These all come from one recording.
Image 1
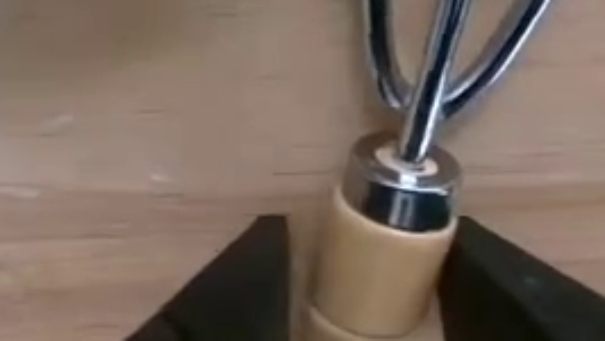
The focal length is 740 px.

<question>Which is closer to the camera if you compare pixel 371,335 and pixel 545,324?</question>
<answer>Pixel 545,324</answer>
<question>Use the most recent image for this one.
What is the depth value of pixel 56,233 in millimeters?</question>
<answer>109 mm</answer>
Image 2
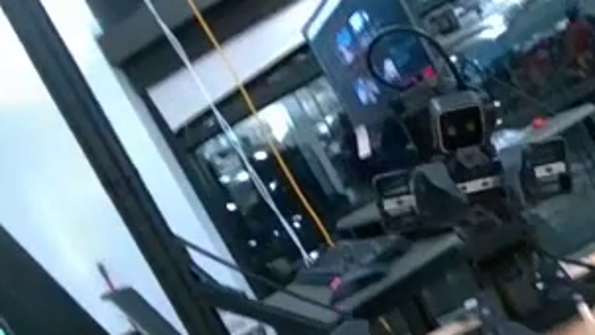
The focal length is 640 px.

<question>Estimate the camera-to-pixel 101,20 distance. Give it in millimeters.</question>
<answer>3736 mm</answer>
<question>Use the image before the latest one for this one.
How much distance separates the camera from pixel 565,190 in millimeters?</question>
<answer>103 mm</answer>
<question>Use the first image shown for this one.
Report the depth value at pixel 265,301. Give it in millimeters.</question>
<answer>79 mm</answer>
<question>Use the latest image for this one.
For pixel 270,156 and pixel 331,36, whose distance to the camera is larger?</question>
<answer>Pixel 270,156</answer>
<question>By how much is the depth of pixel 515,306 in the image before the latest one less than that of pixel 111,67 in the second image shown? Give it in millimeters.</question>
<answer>3645 mm</answer>
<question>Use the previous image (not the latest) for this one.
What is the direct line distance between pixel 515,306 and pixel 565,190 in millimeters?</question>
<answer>32 mm</answer>
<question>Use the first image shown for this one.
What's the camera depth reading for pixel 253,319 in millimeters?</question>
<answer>73 mm</answer>
